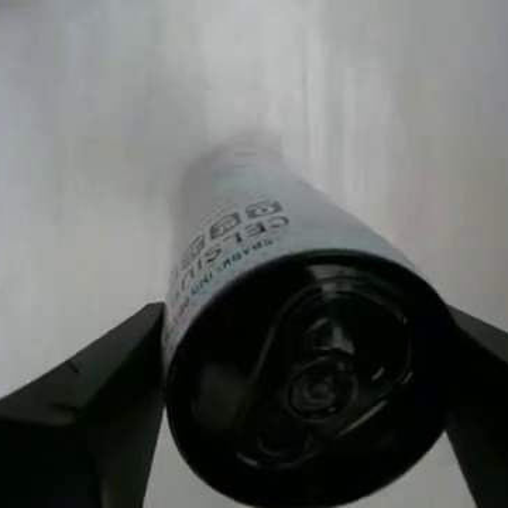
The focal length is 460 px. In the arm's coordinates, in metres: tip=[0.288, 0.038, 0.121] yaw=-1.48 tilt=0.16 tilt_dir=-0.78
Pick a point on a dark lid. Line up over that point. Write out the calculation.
Dark lid: pixel (302, 384)
Spot straight below the gripper: (298, 331)
Offset right in the picture ≈ -0.004 m
Offset up in the picture ≈ 0.000 m
Picture right, in the arm's axes = (cos(yaw), sin(yaw)) = (cos(-1.48), sin(-1.48)) = (0.091, -0.996)
Picture up, in the arm's axes = (-sin(yaw), cos(yaw)) = (0.996, 0.091)
Move = offset right * picture right + offset up * picture up = -0.004 * (0.091, -0.996) + 0.000 * (0.996, 0.091) = (0.000, 0.004) m
Target = tip + move = (0.288, 0.038) + (0.000, 0.004) = (0.288, 0.042) m
Length of the move = sqrt(0.000^2 + 0.004^2) = 0.004 m
Lined up before moving (within 0.02 m)? 0.004 < 0.02, so yes
